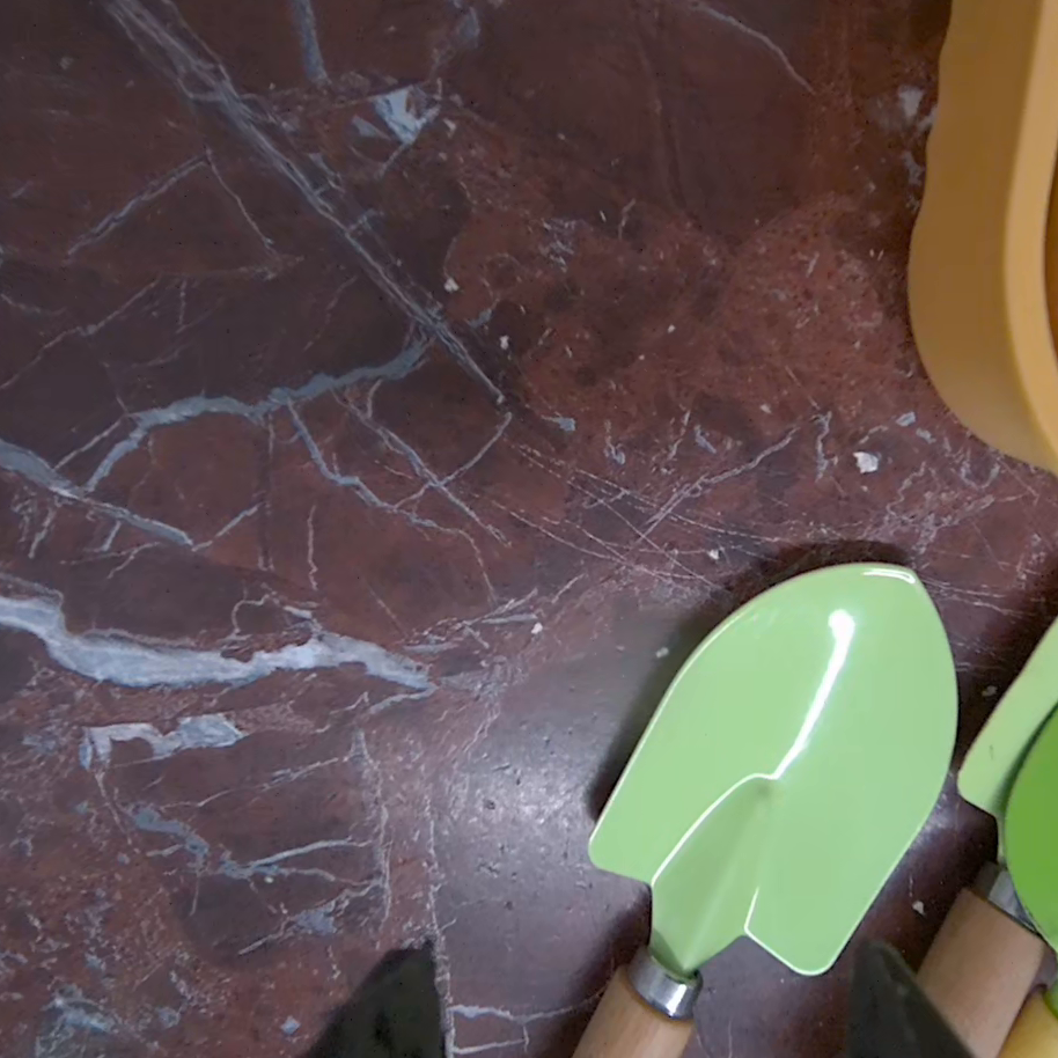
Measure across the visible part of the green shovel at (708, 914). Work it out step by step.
Physical span ≈ 6.6 cm
Edges: (591, 841), (805, 974)
Span in pixels = √((805 - 591)² + (974 - 841)²) = 252 px
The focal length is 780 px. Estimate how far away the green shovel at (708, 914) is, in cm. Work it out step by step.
Depth = focal length × physical span / span in pixels = 780 × 6.6 / 252 = 20.4 cm
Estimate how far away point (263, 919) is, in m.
0.194
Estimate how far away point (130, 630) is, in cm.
17.8
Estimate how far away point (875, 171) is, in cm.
17.2
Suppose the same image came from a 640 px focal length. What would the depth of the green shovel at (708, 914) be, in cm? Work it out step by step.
Depth = focal length × physical span / span in pixels = 640 × 6.6 / 252 = 16.8 cm
